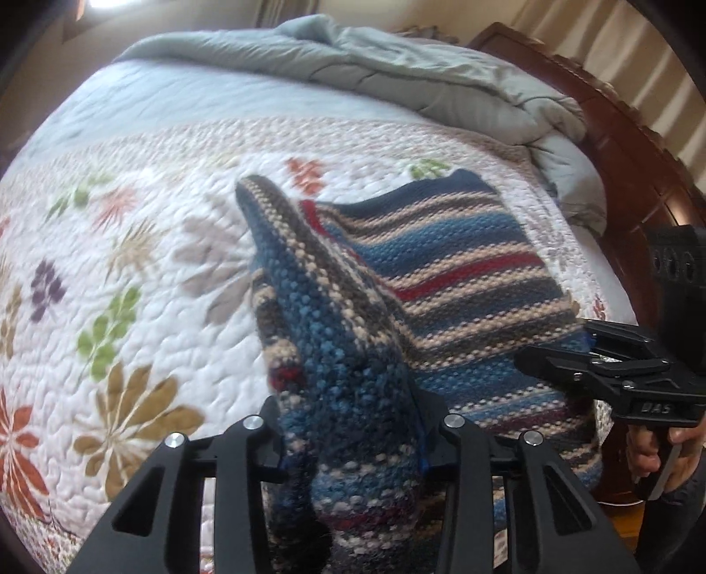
Of pixel (505, 134) and the small striped knit sweater seen at (445, 282), which sits deeper in the scene?
Pixel (505, 134).
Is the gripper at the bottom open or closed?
Partly open, around the fabric
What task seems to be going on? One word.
Folding
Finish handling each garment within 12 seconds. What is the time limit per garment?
12 seconds
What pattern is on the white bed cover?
Colourful flowers and leaves
